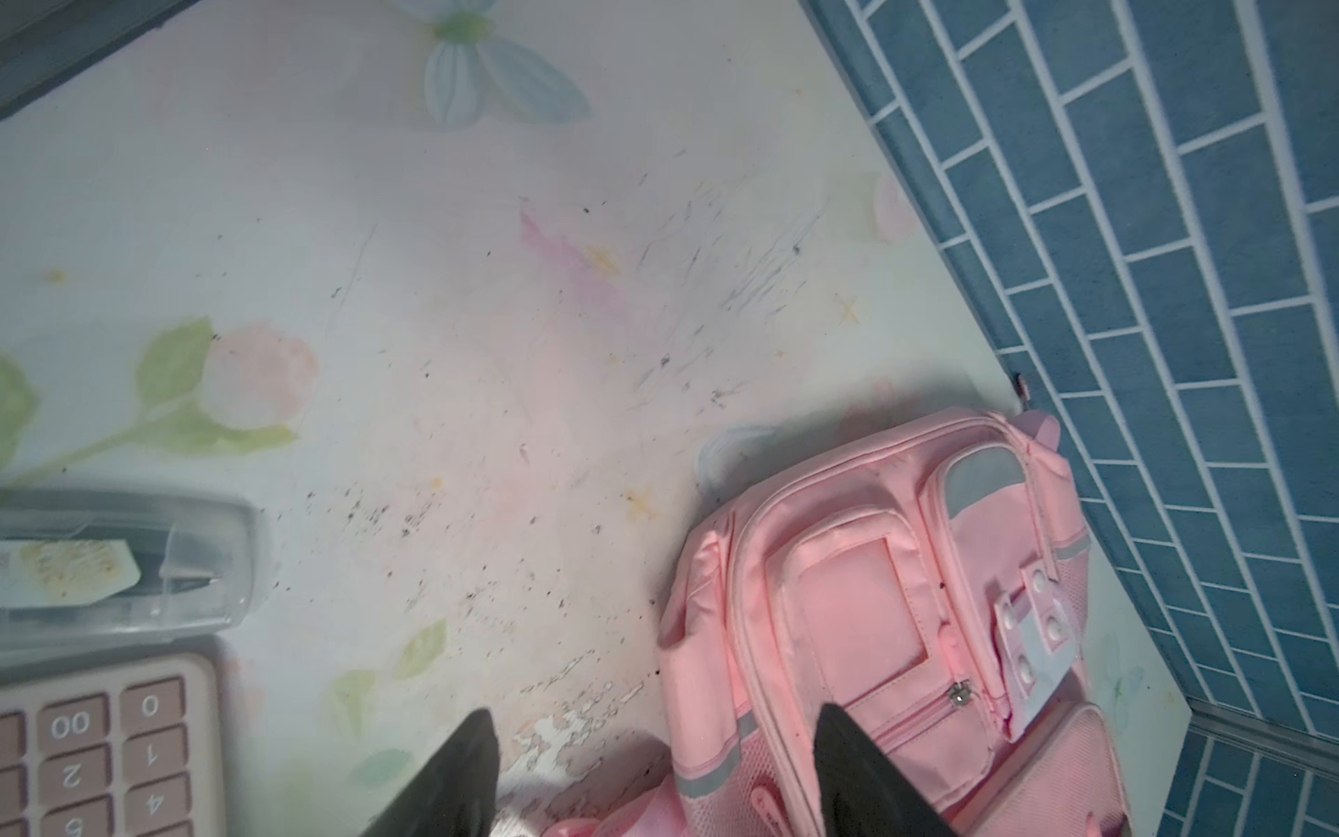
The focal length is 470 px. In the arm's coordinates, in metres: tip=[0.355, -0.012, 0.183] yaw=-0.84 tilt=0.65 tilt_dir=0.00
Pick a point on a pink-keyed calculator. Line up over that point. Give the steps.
Pink-keyed calculator: pixel (109, 736)
Spot straight below the gripper: (495, 560)
Offset right in the image ≈ -0.144 m
Offset up in the image ≈ -0.048 m
Image right, in the arm's axes = (cos(yaw), sin(yaw)) = (cos(-0.84), sin(-0.84)) = (0.667, -0.745)
Image up, in the arm's axes = (-sin(yaw), cos(yaw)) = (0.745, 0.667)
Move = offset right × image right + offset up × image up = -0.144 × (0.667, -0.745) + (-0.048) × (0.745, 0.667) = (-0.132, 0.075) m
Goal = tip + move = (0.355, -0.012) + (-0.132, 0.075) = (0.223, 0.063) m
Distance to move = √((-0.132)² + 0.075²) = 0.152 m
Lined up before moving (within 0.02 m)? 0.152 ≥ 0.02, so no
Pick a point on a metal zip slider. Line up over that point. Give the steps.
Metal zip slider: pixel (959, 692)
Spot straight below the gripper: (495, 560)
Offset right in the image ≈ 0.249 m
Offset up in the image ≈ -0.078 m
Image right, in the arm's axes = (cos(yaw), sin(yaw)) = (cos(-0.84), sin(-0.84)) = (0.667, -0.745)
Image up, in the arm's axes = (-sin(yaw), cos(yaw)) = (0.745, 0.667)
Move = offset right × image right + offset up × image up = 0.249 × (0.667, -0.745) + (-0.078) × (0.745, 0.667) = (0.108, -0.238) m
Goal = tip + move = (0.355, -0.012) + (0.108, -0.238) = (0.463, -0.250) m
Distance to move = √(0.108² + (-0.238)²) = 0.261 m
Lined up before moving (within 0.02 m)? 0.261 ≥ 0.02, so no
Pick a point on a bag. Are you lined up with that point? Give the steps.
Bag: pixel (881, 588)
Spot straight below the gripper: (495, 560)
Offset right in the image ≈ 0.214 m
Offset up in the image ≈ -0.023 m
Image right, in the arm's axes = (cos(yaw), sin(yaw)) = (cos(-0.84), sin(-0.84)) = (0.667, -0.745)
Image up, in the arm's axes = (-sin(yaw), cos(yaw)) = (0.745, 0.667)
Move = offset right × image right + offset up × image up = 0.214 × (0.667, -0.745) + (-0.023) × (0.745, 0.667) = (0.126, -0.175) m
Goal = tip + move = (0.355, -0.012) + (0.126, -0.175) = (0.481, -0.187) m
Distance to move = √(0.126² + (-0.175)²) = 0.216 m
Lined up (within 0.02 m)? 0.216 ≥ 0.02, so no
